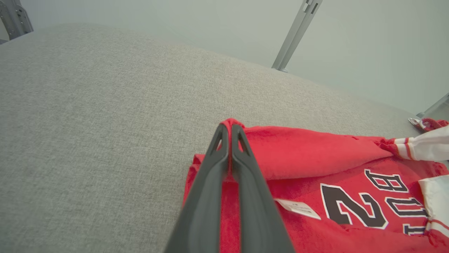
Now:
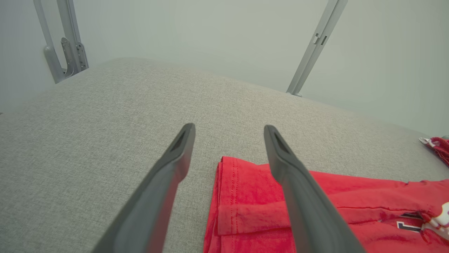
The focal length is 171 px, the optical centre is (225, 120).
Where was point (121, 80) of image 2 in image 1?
[57, 52]
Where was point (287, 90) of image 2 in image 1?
[273, 65]
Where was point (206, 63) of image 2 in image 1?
[180, 33]
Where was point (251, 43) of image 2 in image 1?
[233, 8]
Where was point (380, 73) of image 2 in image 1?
[369, 48]
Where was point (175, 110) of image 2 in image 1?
[130, 93]
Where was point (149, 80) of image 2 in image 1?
[97, 52]
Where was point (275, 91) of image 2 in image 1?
[261, 67]
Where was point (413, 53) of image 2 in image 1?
[404, 27]
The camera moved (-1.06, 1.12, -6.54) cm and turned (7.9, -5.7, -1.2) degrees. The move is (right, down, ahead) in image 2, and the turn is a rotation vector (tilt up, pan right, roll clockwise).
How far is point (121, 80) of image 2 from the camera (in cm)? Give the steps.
Match in image 1: (57, 52)
Lens distortion: too large to triangulate
Depth ≈ 32.6 cm
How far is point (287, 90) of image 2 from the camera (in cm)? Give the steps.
Match in image 1: (273, 65)
Lens distortion: small
Corrected for the turn = (273, 65) rotated by (-7.9, 5.7, 1.2) degrees = (291, 90)
Disparity in x = 291 − 287 = 4 px, too small to triangulate
Depth ≈ 77.6 cm
